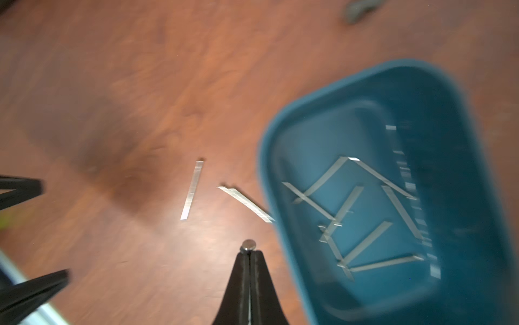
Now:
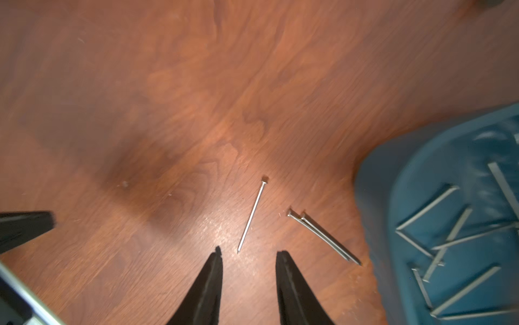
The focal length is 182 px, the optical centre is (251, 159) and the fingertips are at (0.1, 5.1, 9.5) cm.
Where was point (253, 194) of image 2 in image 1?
[192, 172]
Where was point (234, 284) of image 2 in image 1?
[182, 250]
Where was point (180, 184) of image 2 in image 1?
[137, 166]
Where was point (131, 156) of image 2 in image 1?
[98, 146]
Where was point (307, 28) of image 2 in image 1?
[225, 45]
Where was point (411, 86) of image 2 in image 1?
[306, 82]
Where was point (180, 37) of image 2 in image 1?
[134, 55]
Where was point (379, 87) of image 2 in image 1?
[282, 84]
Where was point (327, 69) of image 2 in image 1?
[242, 73]
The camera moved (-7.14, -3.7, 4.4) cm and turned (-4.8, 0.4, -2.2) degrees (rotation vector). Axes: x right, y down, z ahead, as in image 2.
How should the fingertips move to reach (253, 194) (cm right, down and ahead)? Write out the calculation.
Same point in image 1: (192, 172)
Lens distortion: small
Corrected for the turn = (192, 172) rotated by (4.8, -0.4, 2.2) degrees = (191, 154)
Disparity in x = 191 - 253 = -62 px
Pixels from centre = 191 - 251 = -60 px
Depth = (focal length · move right - pixels from centre · move ahead) / disparity = (182 · (-7.14) - (-60) · 4.4) / (-62) = (-1299.48 - (-264)) / (-62) = -1035.48 / (-62) = 16.7 cm
Right of the camera ≈ 0.2 cm
Down from the camera ≈ 3.0 cm
From the fingertips = (right, down, depth) - fingertips = (0.2, 3.0, 16.7) - (0.1, 5.1, 9.5) = (0.1, -2.1, 7.2) cm
Between the fingers? no
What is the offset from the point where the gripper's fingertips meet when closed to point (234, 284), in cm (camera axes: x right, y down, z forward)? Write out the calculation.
Same point in image 1: (182, 250)
Lens distortion: small
Corrected for the turn = (182, 250) rotated by (4.8, -0.4, 2.2) degrees = (180, 229)
Disparity in y = 229 - 284 = -55 px
Pixels from centre = 229 - 159 = 70 px
Depth = (focal length · move down - pixels from centre · move ahead) / disparity = (182 · (-3.7) - 70 · 4.4) / (-55) = (-673.4 - 308) / (-55) = -981.4 / (-55) = 17.8 cm
Right of the camera ≈ -1.6 cm
Down from the camera ≈ 11.3 cm
From the fingertips = (right, down, depth) - fingertips = (-1.6, 11.3, 17.8) - (0.1, 5.1, 9.5) = (-1.7, 6.2, 8.3) cm
Between the fingers? no
